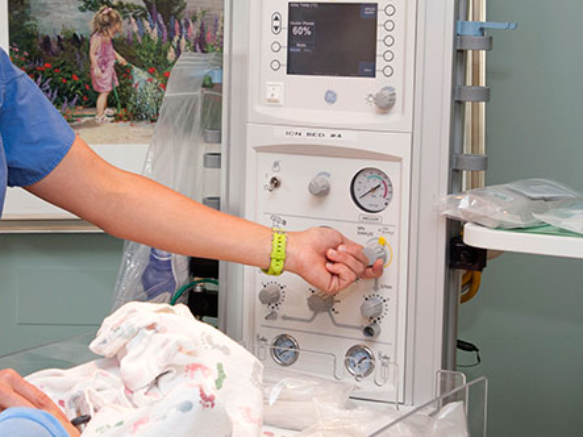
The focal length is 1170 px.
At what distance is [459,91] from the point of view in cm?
158

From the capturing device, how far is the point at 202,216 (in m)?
1.64

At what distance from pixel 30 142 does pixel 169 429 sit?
62 centimetres

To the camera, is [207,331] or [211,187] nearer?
[207,331]

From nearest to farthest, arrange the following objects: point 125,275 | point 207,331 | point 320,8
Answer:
point 207,331
point 320,8
point 125,275

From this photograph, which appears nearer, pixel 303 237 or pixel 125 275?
pixel 303 237

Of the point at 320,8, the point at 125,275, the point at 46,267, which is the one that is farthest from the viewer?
the point at 46,267

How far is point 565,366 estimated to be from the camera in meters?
2.28

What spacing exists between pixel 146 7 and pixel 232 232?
0.80 meters

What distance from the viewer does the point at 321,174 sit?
5.41ft

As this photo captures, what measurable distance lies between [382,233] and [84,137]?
0.89m

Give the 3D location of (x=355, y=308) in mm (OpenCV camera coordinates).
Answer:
(89, 125, 1647)

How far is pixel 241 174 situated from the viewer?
170cm

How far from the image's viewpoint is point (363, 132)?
1.61m

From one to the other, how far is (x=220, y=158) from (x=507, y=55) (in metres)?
0.71

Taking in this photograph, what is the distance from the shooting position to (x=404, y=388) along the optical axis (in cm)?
162

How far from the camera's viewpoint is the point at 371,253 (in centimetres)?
163

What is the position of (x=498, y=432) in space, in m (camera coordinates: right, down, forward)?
(0.39, 0.41, 2.30)

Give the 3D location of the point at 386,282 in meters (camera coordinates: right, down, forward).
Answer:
(0.13, 0.09, 1.63)

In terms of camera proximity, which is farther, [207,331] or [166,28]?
[166,28]

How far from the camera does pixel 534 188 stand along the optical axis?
160cm

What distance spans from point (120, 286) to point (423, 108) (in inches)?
26.2

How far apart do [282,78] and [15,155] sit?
390 mm
